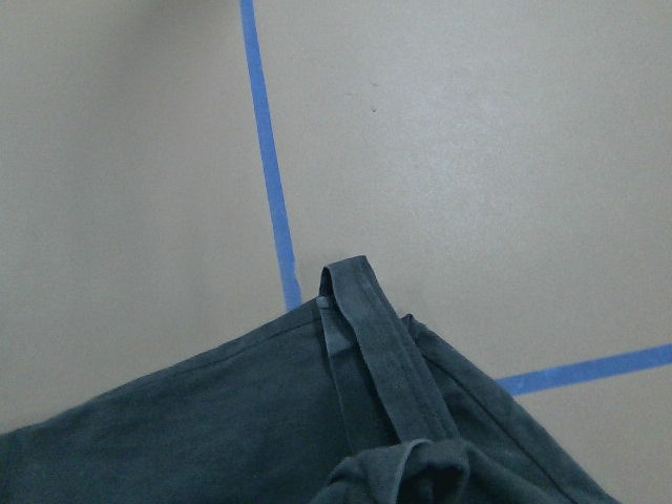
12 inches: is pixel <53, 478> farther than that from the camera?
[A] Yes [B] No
[B]
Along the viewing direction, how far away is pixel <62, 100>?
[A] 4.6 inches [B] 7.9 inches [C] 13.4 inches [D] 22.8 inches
[C]
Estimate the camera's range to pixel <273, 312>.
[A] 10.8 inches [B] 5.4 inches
[A]
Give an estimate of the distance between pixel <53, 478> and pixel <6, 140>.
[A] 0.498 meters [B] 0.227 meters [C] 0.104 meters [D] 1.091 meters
[B]
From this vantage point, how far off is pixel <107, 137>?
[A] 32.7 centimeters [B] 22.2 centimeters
[A]
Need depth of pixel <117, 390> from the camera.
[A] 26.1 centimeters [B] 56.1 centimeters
[A]
